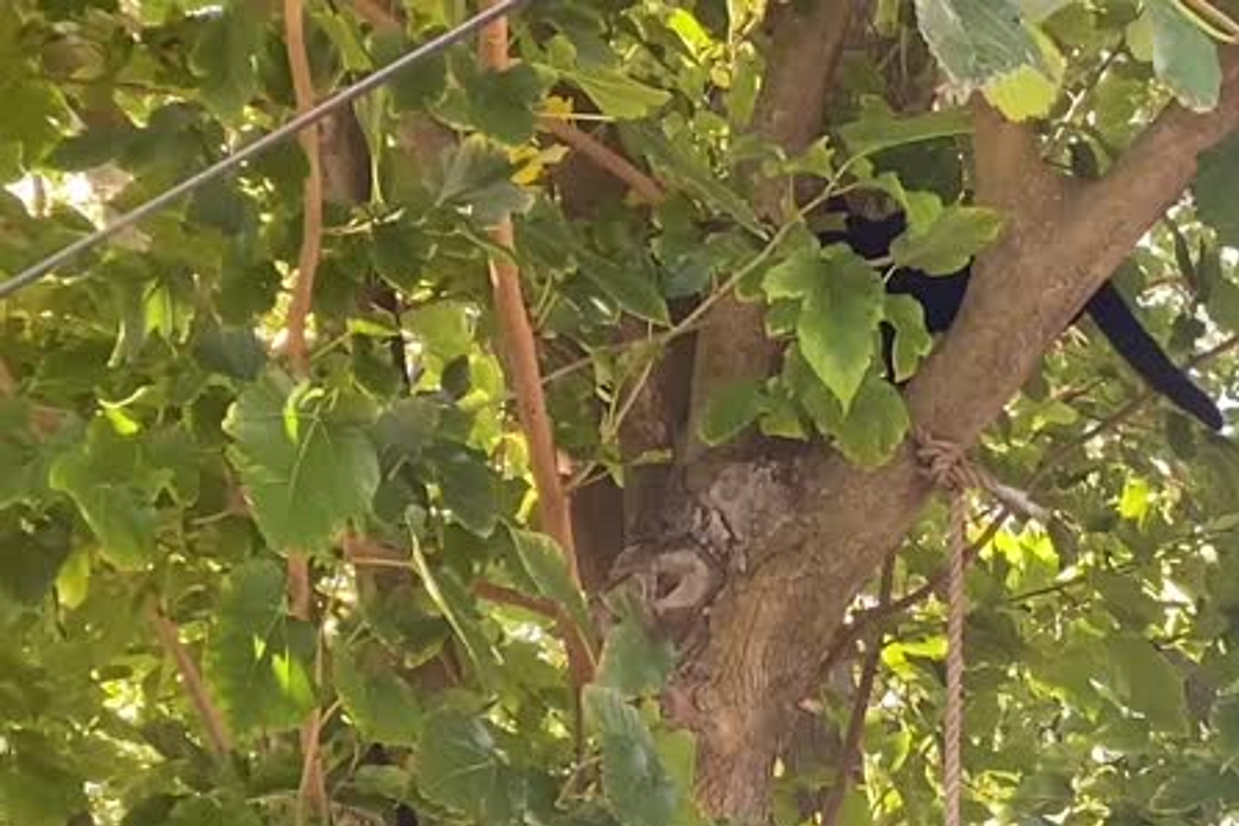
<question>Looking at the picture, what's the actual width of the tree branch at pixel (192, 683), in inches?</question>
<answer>0.9</answer>
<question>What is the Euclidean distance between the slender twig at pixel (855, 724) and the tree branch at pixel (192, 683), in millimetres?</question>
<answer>1216</answer>
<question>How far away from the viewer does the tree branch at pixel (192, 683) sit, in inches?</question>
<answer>139.5</answer>
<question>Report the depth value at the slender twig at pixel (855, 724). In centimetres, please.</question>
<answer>446.1</answer>
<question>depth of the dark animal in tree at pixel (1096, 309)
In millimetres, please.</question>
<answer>4206</answer>
